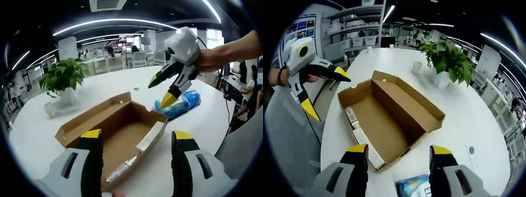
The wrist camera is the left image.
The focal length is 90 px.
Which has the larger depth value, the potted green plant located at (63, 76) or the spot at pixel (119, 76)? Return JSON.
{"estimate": "spot at pixel (119, 76)"}
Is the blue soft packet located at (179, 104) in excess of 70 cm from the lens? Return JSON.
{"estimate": false}
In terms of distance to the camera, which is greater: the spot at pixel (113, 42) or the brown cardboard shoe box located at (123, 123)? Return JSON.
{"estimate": "spot at pixel (113, 42)"}
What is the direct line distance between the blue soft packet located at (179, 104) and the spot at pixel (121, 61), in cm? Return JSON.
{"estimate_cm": 230.2}
